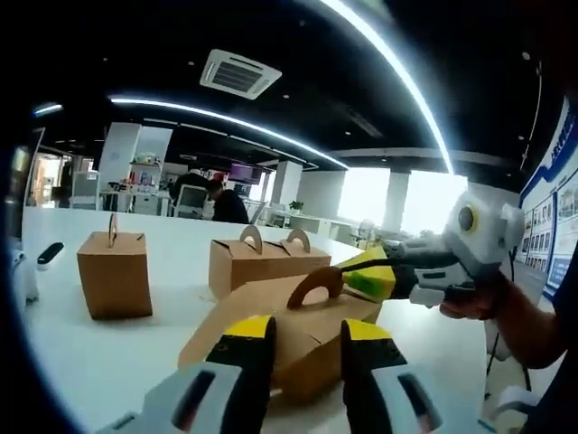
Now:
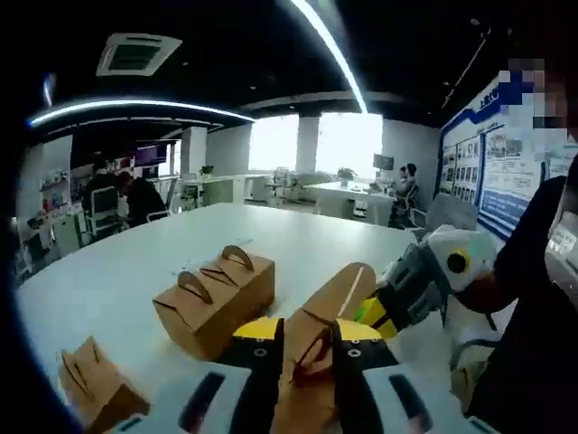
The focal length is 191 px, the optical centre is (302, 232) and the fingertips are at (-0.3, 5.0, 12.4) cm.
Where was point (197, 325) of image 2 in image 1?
[238, 257]
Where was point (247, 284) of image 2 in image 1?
[299, 257]
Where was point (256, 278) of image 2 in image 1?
[309, 257]
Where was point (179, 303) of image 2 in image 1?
[233, 246]
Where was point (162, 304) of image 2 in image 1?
[218, 242]
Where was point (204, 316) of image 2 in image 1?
[249, 256]
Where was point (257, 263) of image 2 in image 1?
[315, 251]
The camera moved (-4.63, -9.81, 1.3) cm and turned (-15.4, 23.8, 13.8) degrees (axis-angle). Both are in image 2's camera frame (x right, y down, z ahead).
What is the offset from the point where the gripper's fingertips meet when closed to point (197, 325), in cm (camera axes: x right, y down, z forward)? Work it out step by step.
Match in image 1: (238, 257)
Lens distortion: too large to triangulate
Depth ≈ 17.0 cm
Right of the camera ≈ -11.7 cm
Down from the camera ≈ 10.3 cm
Offset = (right, down, depth) - fingertips = (-11.7, 10.3, 17.0) - (-0.3, 5.0, 12.4) = (-11.4, 5.3, 4.6) cm
Between the fingers? no
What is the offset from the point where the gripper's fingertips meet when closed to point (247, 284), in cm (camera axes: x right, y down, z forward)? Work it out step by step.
Match in image 1: (299, 257)
Lens distortion: small
Without the rotation = (299, 257) rotated by (15.4, -23.8, -13.8) degrees = (215, 215)
Shift in y = 215 - 284 = -69 px
Pixels from centre = 215 - 232 = -17 px
Depth = (focal length × move down - pixels from centre × move ahead) / shift = (191 × (-9.81) - (-17) × 1.3) / (-69) = (-1873.71 - (-22.1)) / (-69) = -1851.61 / (-69) = 26.8 cm
Right of the camera ≈ -8.1 cm
Down from the camera ≈ 7.6 cm
Offset = (right, down, depth) - fingertips = (-8.1, 7.6, 26.8) - (-0.3, 5.0, 12.4) = (-7.8, 2.6, 14.4) cm
Between the fingers? no
